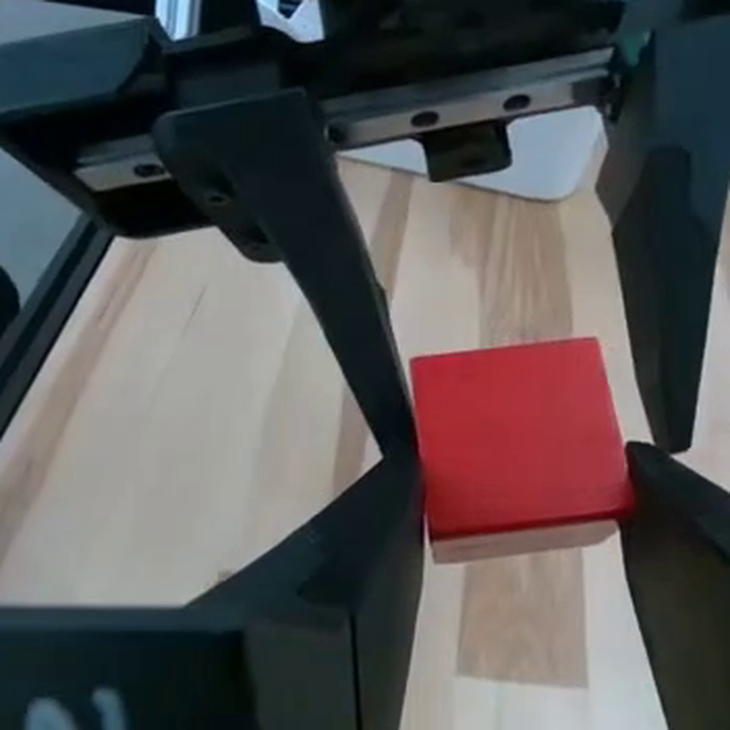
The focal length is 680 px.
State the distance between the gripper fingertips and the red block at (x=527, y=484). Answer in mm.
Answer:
9
